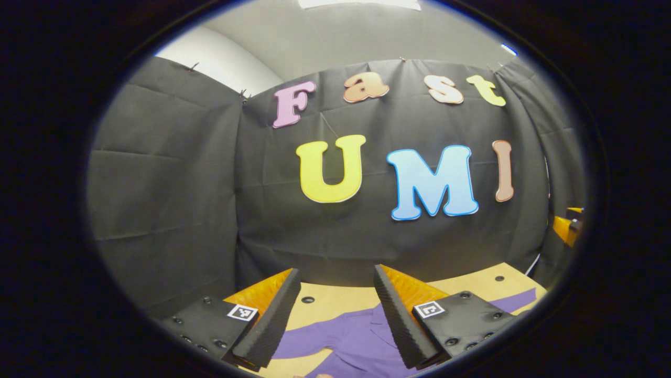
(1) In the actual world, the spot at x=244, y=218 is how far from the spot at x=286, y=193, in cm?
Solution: 41.1 centimetres
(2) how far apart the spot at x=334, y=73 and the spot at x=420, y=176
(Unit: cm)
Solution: 92.6 centimetres
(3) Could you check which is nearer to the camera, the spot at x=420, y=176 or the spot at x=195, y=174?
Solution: the spot at x=420, y=176
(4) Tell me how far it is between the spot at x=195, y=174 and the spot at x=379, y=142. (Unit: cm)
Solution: 105.4 centimetres
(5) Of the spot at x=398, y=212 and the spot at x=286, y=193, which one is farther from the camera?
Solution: the spot at x=286, y=193
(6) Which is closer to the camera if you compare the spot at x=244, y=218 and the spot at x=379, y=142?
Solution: the spot at x=379, y=142
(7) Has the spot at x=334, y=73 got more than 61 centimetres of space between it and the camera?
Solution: yep
